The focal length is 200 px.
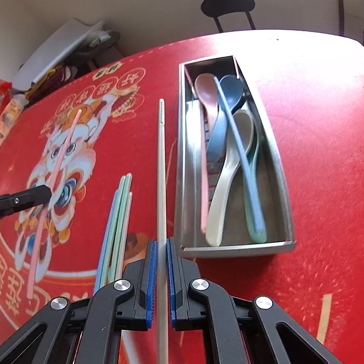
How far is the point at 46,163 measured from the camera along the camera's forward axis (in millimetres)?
356

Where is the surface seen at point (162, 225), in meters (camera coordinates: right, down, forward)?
(-0.013, 0.029, 0.131)

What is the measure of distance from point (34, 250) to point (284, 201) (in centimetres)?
36.0

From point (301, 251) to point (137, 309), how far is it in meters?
0.159

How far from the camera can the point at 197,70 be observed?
0.286 m

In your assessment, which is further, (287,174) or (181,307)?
(287,174)

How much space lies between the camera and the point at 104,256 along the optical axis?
21.0cm

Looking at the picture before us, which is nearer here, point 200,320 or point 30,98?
point 200,320

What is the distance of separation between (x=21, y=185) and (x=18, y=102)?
1.978 feet

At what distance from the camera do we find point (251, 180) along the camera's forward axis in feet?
0.574

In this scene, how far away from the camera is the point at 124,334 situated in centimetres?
16.2

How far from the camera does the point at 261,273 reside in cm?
15.9

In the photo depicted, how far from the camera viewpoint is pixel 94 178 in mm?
281

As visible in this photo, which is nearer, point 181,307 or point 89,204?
point 181,307

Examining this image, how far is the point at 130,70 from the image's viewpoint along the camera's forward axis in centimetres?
41.9

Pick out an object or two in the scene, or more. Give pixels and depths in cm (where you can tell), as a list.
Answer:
- black chair (227, 6)
- beige chopstick (161, 176)
- steel tray (288, 239): 13.1 cm

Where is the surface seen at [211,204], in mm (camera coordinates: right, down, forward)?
(28, 21, 188)

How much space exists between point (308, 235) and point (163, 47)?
500mm
